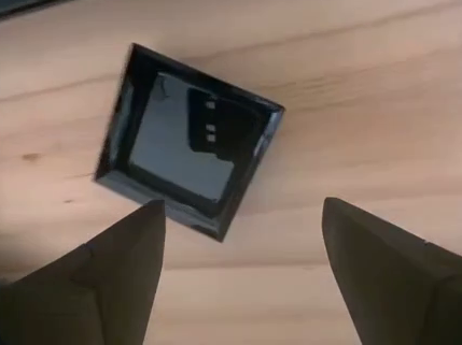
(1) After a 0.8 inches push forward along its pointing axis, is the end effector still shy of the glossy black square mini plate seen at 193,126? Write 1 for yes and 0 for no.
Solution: 1
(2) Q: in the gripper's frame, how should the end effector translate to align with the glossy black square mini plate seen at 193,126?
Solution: Left 0.8 inches; up 0.6 inches
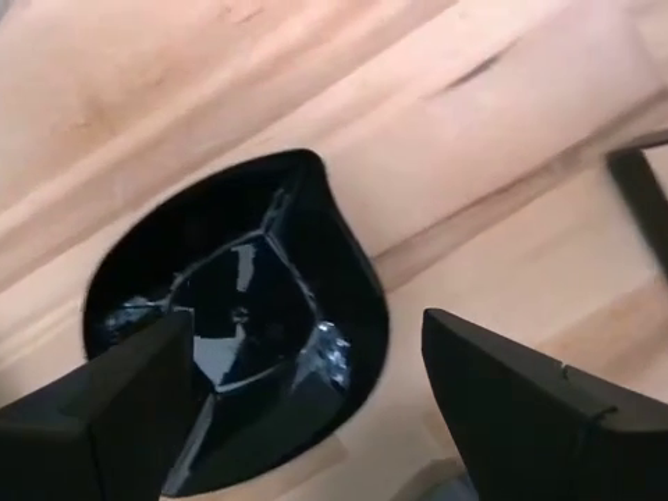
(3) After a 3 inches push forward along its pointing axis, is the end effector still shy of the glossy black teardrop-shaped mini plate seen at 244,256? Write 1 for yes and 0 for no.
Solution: 0
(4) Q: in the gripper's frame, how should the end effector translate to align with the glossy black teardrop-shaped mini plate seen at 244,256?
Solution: Left 0.7 inches; up 0.2 inches
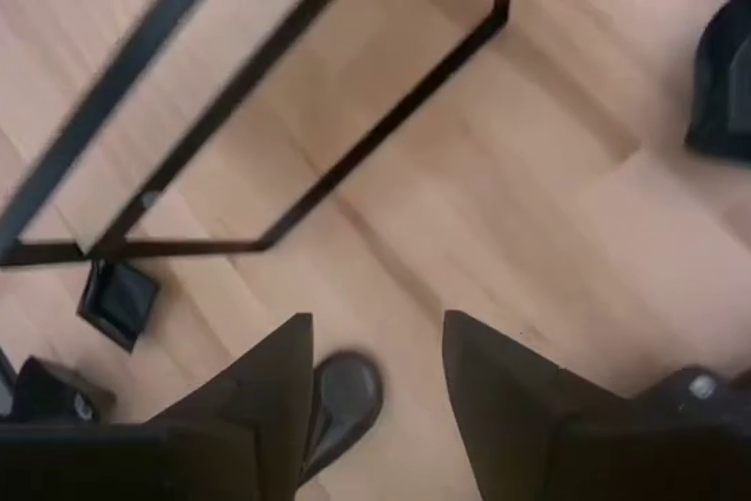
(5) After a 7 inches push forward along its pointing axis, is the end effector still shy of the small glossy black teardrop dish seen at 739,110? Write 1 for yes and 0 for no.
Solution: 0
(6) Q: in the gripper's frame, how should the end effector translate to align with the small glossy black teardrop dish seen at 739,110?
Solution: Right 6.5 inches; up 1.8 inches
